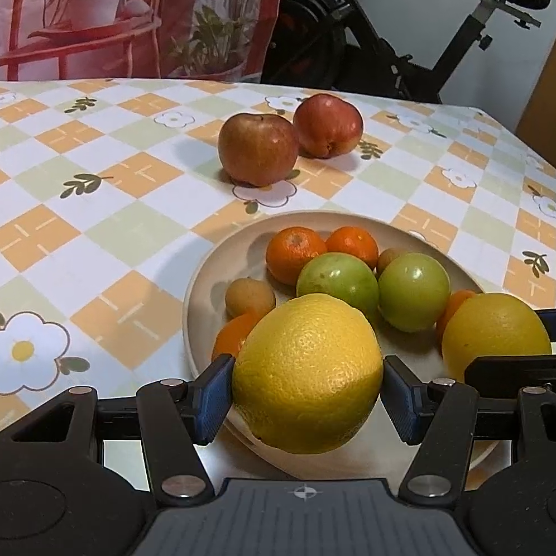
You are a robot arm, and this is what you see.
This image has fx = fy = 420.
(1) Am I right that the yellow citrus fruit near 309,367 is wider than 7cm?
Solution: no
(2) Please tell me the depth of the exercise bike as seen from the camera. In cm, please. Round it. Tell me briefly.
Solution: I'd say 136cm.
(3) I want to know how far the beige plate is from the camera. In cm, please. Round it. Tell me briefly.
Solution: I'd estimate 19cm.
